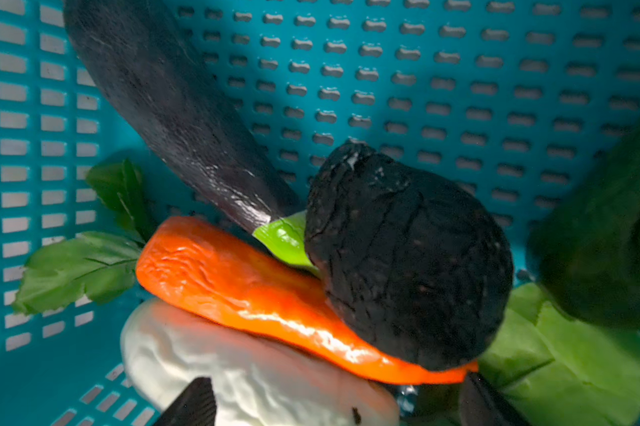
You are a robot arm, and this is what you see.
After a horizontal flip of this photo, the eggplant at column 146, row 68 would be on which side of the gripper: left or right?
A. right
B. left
A
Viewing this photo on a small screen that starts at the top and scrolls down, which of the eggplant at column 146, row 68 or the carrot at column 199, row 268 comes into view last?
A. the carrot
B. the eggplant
A
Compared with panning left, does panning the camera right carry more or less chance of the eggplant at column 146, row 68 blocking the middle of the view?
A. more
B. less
B
